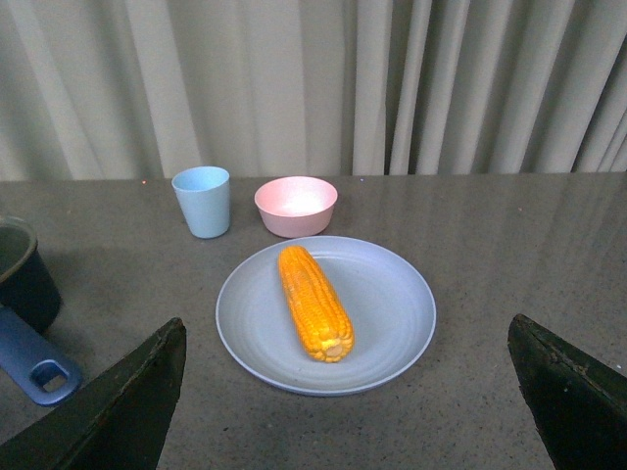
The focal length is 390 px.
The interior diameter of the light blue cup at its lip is 68 millimetres.
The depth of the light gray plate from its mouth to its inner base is 22 millimetres.
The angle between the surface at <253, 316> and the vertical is 75 deg.
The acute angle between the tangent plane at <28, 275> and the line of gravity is 5 deg.
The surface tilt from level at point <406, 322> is 21 deg.
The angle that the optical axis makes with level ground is 33 deg.
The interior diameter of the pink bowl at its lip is 108 millimetres.
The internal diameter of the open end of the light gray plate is 210 millimetres.
